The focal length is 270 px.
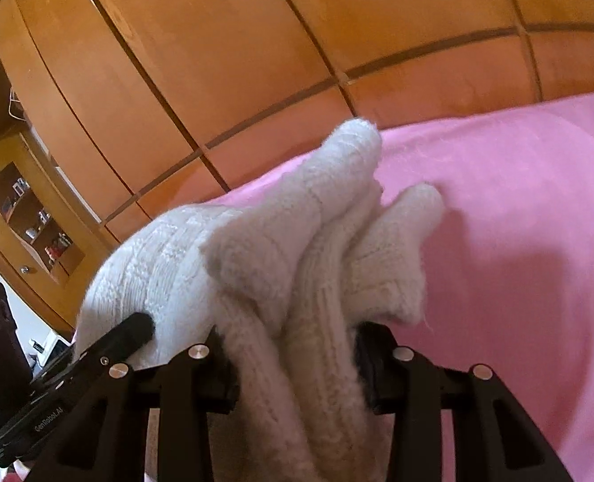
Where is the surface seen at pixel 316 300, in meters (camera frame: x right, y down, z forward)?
(0.007, 0.023, 0.101)

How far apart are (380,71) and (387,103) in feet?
0.204

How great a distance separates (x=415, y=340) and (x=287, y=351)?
0.119m

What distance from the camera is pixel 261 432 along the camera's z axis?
3.04 inches

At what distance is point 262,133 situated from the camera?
0.558 metres

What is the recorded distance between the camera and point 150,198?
807mm

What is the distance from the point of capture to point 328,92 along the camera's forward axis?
45.7 cm

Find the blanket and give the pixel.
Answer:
(543,226)

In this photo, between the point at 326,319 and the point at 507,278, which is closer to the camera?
the point at 326,319

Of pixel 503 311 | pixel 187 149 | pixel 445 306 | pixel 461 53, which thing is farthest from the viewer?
pixel 187 149

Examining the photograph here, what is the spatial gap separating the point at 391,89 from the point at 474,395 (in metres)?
0.491

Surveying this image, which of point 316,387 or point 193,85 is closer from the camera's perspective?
point 316,387

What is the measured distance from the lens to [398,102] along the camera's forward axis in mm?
428

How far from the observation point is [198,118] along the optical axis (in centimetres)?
56.6

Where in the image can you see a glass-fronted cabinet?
(32,222)

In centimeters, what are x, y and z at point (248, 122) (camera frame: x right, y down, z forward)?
(-10.5, -25.5, 54.7)

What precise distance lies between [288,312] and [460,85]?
493mm

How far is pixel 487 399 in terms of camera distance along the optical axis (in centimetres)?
5.4

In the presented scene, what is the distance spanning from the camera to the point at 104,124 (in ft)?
2.090
